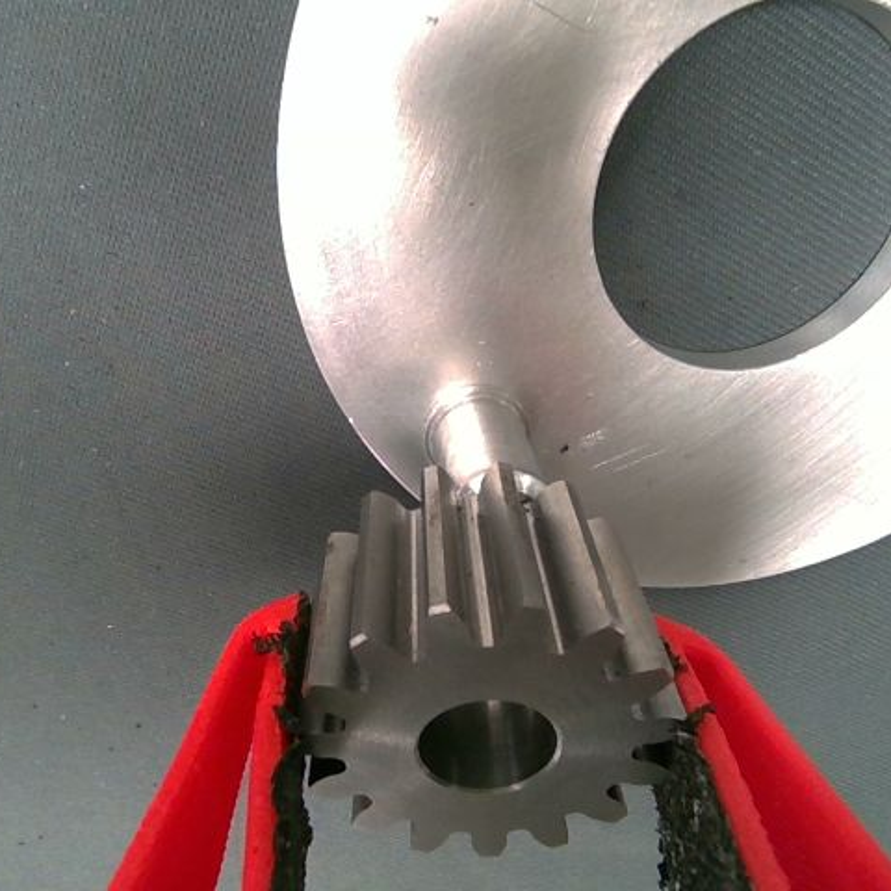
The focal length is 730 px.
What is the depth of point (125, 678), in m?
0.143
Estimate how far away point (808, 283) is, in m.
0.110
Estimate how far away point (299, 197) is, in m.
0.096
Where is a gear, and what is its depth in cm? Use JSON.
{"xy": [490, 691], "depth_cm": 7.3}
